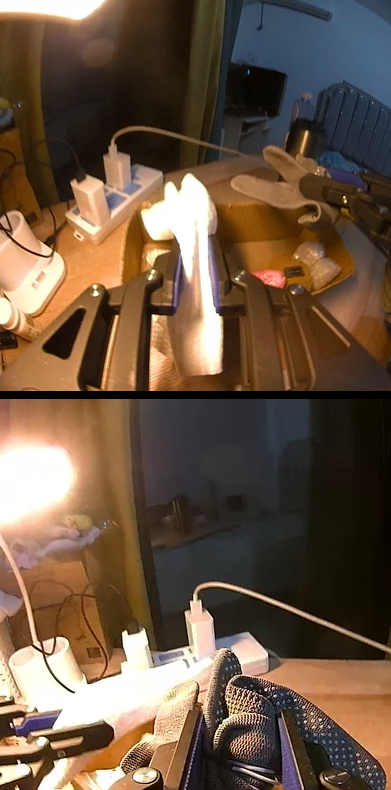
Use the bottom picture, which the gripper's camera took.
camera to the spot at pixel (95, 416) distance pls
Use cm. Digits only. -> 42.7
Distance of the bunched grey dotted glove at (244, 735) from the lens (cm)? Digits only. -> 10.2
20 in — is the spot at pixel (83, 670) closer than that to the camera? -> Yes.
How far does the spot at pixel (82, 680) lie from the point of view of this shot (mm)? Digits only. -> 384
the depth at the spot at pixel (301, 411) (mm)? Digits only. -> 626
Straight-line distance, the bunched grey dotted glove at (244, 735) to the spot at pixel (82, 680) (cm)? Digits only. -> 33.8
